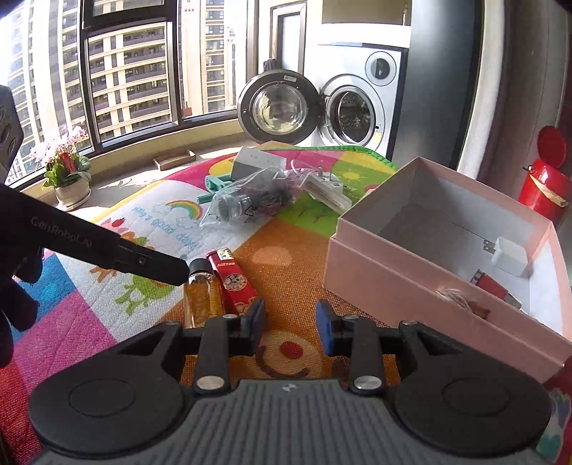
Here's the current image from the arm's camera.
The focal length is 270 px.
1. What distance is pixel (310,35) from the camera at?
It's roughly 1.34 m from the lens.
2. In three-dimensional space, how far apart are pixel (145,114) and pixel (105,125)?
0.35 m or so.
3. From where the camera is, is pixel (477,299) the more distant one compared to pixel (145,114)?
Nope.
